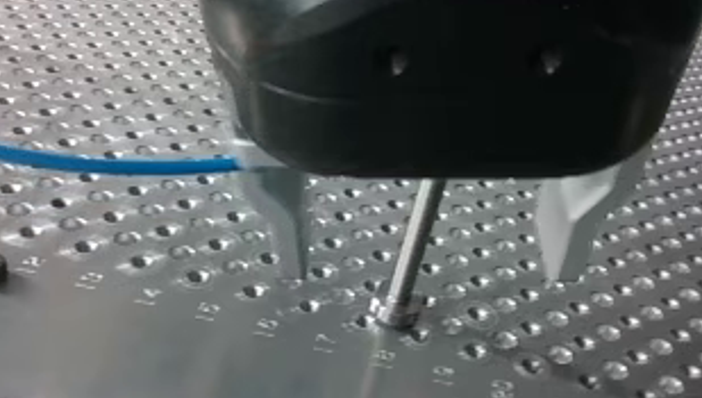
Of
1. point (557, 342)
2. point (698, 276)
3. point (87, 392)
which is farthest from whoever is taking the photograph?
point (698, 276)

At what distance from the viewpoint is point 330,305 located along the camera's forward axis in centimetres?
24.3

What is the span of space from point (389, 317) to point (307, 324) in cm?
2.9

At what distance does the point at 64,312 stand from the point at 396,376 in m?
0.105

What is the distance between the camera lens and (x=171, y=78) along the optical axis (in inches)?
14.48

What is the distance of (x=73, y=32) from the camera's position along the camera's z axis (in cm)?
39.3

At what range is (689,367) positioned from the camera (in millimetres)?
250

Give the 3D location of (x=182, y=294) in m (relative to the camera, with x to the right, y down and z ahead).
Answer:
(-0.056, 0.032, 0.233)

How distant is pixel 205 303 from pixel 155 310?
0.016 m

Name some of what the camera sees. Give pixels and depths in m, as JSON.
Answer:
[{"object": "perforated table", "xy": [680, 274], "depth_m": 0.301}, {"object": "slim steel post", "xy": [414, 239], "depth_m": 0.226}]

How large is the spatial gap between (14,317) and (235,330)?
0.213 ft

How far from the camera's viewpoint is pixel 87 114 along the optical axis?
32.0 cm

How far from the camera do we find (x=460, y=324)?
0.247 m

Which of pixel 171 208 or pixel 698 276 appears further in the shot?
pixel 698 276

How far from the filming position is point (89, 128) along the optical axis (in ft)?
1.016

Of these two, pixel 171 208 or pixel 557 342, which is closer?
pixel 557 342

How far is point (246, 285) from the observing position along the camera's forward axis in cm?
24.3

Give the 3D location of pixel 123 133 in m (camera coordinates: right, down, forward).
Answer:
(-0.101, -0.029, 0.313)
